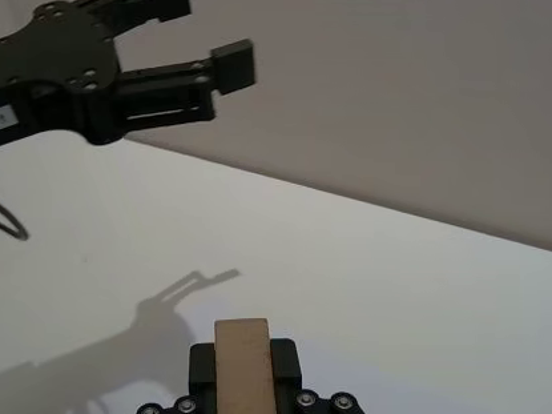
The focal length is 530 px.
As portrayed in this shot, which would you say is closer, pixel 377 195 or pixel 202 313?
pixel 202 313

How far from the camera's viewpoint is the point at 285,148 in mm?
536

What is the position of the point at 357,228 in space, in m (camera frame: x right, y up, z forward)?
(0.070, -0.019, 0.467)

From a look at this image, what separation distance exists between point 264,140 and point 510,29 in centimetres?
25.1

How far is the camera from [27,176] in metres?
0.588

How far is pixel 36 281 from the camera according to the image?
0.432m

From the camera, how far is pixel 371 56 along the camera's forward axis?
433mm

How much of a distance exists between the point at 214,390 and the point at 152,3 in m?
0.197

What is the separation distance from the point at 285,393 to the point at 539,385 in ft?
0.804

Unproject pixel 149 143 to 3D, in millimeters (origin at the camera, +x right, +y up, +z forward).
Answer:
(-156, 79, 638)

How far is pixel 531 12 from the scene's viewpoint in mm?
356

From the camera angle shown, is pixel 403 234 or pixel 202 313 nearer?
pixel 202 313

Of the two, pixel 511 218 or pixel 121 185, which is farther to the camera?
pixel 121 185

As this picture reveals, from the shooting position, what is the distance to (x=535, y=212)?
1.406 feet

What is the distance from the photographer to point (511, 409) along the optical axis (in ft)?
1.036

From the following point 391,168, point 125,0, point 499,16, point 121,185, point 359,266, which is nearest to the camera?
point 125,0

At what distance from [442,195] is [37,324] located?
0.351m

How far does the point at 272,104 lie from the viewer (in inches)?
20.34

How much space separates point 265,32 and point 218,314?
256mm

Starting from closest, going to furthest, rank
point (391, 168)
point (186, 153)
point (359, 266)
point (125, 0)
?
1. point (125, 0)
2. point (359, 266)
3. point (391, 168)
4. point (186, 153)

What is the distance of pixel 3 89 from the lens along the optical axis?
19.6cm

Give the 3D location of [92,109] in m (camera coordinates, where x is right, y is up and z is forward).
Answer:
(-0.072, 0.038, 0.201)

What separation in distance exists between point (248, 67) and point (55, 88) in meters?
0.078
